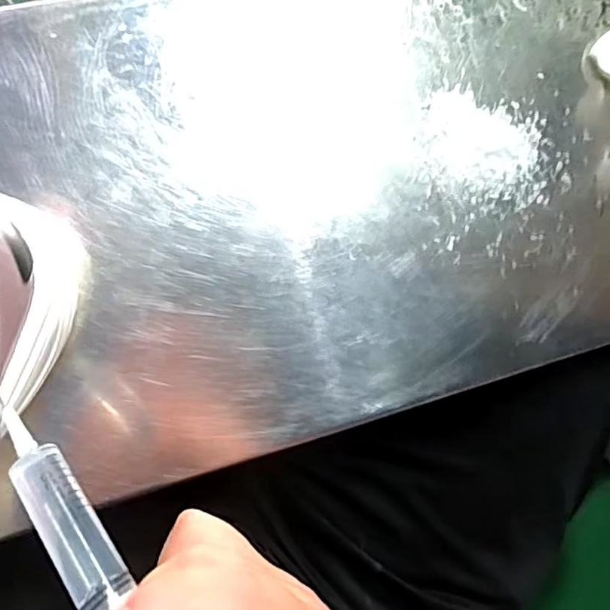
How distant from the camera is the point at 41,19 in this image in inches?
9.11

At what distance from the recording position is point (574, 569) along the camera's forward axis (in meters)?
1.194

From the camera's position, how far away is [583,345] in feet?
1.027

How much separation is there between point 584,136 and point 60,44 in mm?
274

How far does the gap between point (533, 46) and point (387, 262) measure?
0.142m

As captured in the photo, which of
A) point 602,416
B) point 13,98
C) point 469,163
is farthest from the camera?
point 602,416

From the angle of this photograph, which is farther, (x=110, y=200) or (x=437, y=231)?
(x=437, y=231)

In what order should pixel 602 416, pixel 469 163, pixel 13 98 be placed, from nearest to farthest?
pixel 13 98 → pixel 469 163 → pixel 602 416

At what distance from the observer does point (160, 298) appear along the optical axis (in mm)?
255

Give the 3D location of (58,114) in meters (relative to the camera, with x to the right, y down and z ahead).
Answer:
(-0.115, -0.089, 0.237)

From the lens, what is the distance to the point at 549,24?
0.290 metres

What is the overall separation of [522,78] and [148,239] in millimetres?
215

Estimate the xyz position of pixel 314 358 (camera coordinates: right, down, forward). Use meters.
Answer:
(0.004, 0.026, 0.278)

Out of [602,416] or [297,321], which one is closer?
[297,321]

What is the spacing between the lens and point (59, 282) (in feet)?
0.683

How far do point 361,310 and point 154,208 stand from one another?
11.6 centimetres

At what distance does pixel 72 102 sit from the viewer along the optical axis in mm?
238

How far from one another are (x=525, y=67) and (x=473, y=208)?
0.082 m

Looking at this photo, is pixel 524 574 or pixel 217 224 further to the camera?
pixel 524 574

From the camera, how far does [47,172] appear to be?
23.7cm

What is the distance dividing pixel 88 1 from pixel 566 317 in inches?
11.56

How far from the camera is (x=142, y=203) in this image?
24.9cm

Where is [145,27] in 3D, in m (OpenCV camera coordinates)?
(-0.077, -0.133, 0.243)
